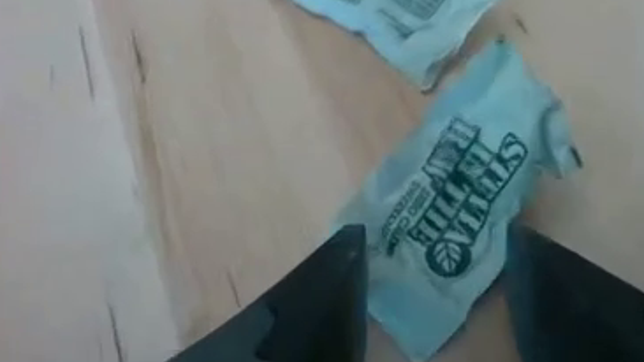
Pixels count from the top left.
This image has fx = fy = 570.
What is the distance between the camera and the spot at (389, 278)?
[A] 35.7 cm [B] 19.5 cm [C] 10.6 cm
C
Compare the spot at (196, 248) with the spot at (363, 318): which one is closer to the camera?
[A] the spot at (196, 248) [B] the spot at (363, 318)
B
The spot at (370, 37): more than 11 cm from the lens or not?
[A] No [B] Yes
B
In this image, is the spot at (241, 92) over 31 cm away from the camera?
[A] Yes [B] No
B
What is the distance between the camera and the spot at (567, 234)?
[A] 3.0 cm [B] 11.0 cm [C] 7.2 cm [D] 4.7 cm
B
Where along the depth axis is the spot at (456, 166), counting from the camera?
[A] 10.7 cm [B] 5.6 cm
A
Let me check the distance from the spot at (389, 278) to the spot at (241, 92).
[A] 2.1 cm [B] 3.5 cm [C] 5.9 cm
C
